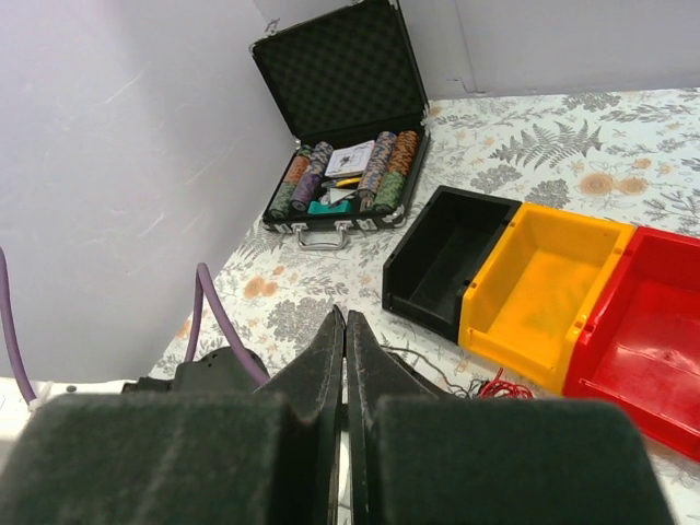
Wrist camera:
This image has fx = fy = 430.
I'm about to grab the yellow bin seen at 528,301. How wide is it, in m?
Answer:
0.115 m
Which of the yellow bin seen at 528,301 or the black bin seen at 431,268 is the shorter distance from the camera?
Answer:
It's the yellow bin.
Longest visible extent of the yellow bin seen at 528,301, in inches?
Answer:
About 7.0 in.
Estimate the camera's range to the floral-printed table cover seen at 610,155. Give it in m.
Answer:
I'd say 0.576 m.
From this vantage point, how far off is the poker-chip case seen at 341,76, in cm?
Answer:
The poker-chip case seen at 341,76 sits about 76.5 cm away.
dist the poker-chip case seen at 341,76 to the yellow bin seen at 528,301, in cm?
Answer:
Best guess: 51.2 cm.
